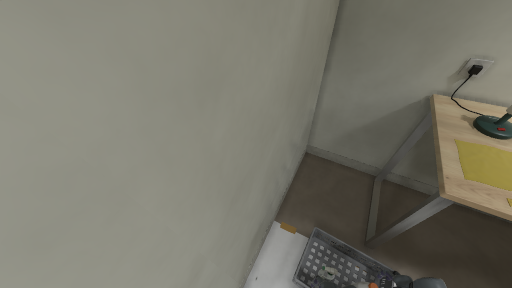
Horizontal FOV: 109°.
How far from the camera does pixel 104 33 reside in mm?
158

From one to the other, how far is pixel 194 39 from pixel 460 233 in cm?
203.8

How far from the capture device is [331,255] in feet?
4.150

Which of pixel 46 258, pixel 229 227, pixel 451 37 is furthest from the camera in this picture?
pixel 451 37

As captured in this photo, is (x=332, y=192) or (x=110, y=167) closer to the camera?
(x=110, y=167)

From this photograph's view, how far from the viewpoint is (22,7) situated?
118mm

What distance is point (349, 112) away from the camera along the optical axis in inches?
53.94

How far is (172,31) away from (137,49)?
0.161ft

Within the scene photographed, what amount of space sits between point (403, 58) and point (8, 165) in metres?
1.396

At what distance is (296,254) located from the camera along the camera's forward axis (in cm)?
129.1

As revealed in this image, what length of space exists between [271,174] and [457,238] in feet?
4.928

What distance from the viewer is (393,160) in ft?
4.546

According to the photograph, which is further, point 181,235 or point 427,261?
point 427,261

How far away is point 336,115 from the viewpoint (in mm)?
1440

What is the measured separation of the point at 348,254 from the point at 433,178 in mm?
891

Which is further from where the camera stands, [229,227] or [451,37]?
[451,37]

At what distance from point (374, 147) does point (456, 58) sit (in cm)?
72.2

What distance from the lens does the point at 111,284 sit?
25.3 centimetres

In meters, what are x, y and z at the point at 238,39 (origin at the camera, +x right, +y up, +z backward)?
(-0.031, 0.183, -0.324)

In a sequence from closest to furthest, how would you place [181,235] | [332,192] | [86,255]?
1. [86,255]
2. [181,235]
3. [332,192]

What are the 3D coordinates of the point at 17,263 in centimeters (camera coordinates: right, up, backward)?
(-20.3, -10.2, -15.7)

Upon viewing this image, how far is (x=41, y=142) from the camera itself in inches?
5.75

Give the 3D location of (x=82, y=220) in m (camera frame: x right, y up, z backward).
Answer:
(-0.181, -0.080, -0.192)
